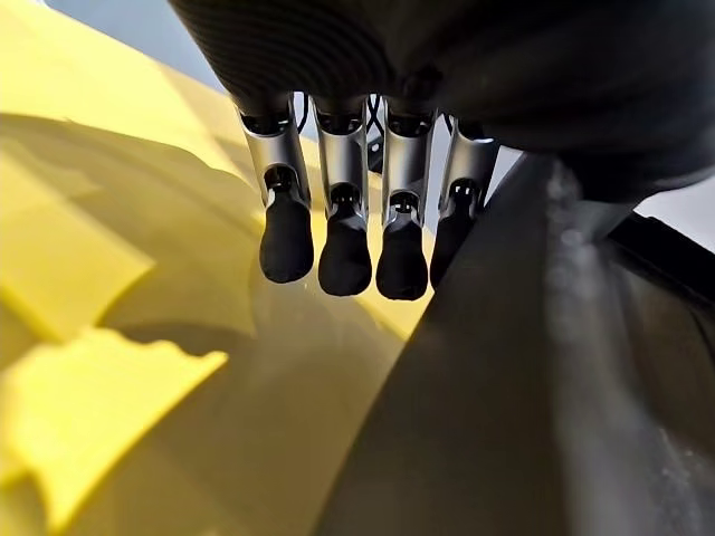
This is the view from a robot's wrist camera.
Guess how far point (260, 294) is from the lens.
approx. 14.3cm
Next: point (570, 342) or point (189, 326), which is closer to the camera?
point (570, 342)
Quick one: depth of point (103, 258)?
approx. 11.2cm
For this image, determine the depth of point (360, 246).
approx. 11.2cm
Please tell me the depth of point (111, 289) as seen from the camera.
approx. 10.7cm
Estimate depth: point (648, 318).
approx. 12.1cm
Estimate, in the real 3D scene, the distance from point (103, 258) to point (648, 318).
approx. 18.2cm
